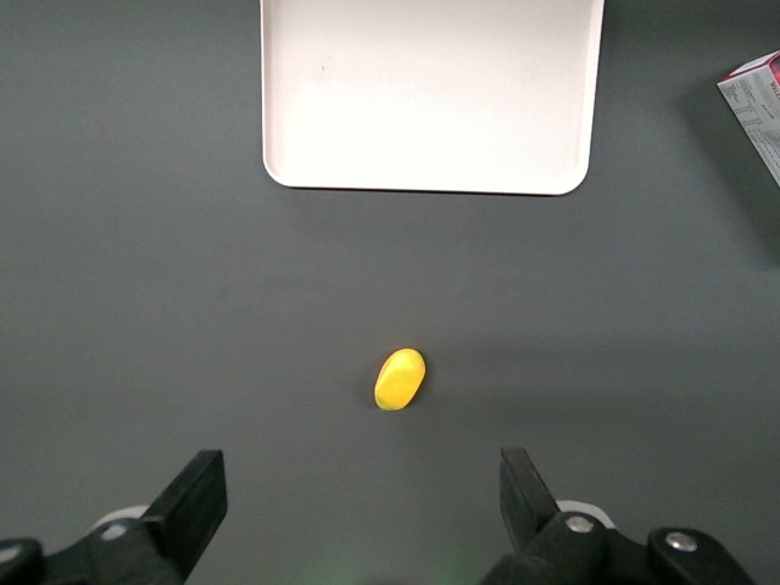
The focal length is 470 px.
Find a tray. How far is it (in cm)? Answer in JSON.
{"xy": [427, 92], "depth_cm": 53.9}
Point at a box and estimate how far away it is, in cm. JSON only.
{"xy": [758, 104], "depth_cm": 48.8}
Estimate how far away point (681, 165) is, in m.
0.541
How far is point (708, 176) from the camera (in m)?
0.542
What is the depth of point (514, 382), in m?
0.598
